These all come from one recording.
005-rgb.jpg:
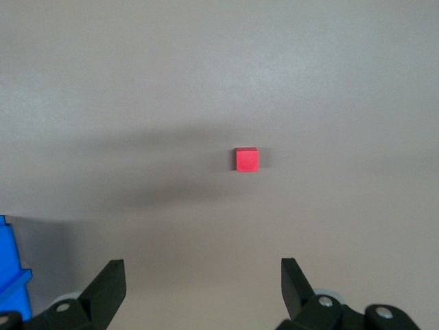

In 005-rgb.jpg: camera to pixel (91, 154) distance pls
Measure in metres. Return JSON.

{"value_m": 0.468}

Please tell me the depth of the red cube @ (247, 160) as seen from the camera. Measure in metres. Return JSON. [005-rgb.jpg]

{"value_m": 0.434}

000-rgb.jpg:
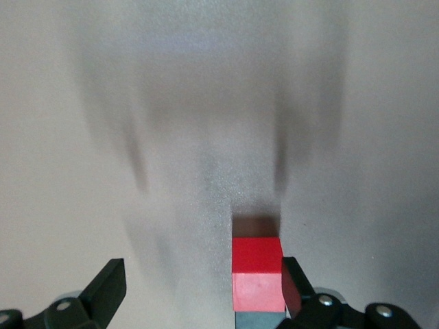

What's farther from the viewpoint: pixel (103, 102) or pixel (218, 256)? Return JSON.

{"value": "pixel (218, 256)"}

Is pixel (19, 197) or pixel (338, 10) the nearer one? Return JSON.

{"value": "pixel (338, 10)"}

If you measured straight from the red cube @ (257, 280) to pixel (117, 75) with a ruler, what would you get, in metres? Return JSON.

{"value_m": 0.152}

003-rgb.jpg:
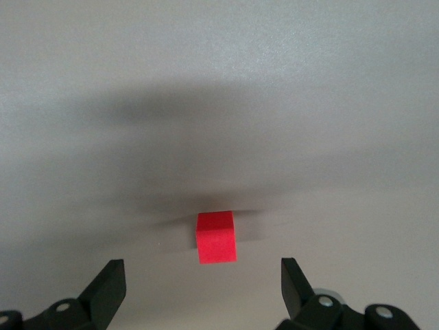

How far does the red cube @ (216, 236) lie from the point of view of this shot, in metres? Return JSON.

{"value_m": 0.240}

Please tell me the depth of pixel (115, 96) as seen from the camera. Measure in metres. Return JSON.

{"value_m": 0.232}

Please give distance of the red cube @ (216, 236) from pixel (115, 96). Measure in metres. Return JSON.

{"value_m": 0.154}

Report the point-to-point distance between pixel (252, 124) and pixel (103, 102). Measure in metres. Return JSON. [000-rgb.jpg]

{"value_m": 0.094}

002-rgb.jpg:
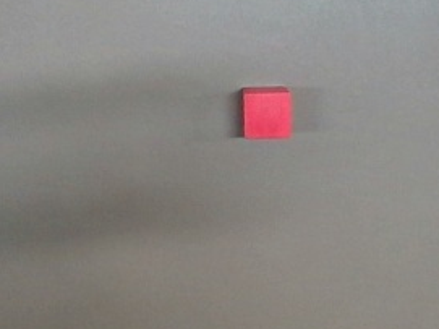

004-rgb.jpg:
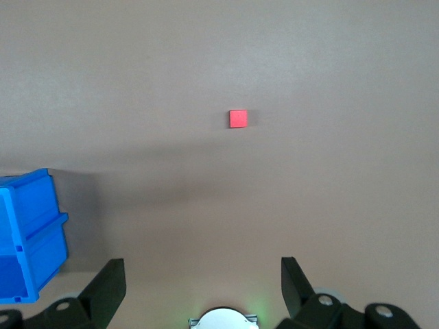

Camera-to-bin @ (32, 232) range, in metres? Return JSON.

{"value_m": 0.550}

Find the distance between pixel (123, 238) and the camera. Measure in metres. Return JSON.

{"value_m": 0.669}

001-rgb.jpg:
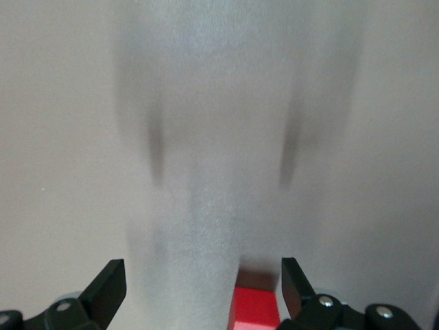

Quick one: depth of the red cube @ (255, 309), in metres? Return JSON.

{"value_m": 0.204}

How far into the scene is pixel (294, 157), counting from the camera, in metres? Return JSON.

{"value_m": 0.191}

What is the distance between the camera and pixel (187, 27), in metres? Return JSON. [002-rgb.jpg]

{"value_m": 0.490}

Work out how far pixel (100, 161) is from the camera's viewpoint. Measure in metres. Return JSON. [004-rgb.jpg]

{"value_m": 0.620}

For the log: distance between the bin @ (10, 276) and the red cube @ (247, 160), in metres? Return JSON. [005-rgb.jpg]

{"value_m": 0.492}

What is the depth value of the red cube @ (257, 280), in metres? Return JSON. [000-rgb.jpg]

{"value_m": 0.166}

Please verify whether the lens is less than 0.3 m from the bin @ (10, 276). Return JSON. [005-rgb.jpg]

{"value": false}

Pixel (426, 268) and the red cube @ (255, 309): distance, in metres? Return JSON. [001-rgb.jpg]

{"value_m": 0.144}

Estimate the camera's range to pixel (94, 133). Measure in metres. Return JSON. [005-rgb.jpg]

{"value_m": 0.460}

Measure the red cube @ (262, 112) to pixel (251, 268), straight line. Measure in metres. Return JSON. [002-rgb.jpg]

{"value_m": 0.144}

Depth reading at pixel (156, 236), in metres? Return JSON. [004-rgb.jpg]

{"value_m": 0.664}

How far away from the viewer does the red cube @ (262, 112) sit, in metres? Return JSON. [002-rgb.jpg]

{"value_m": 0.474}

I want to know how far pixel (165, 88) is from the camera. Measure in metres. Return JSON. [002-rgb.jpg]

{"value_m": 0.502}

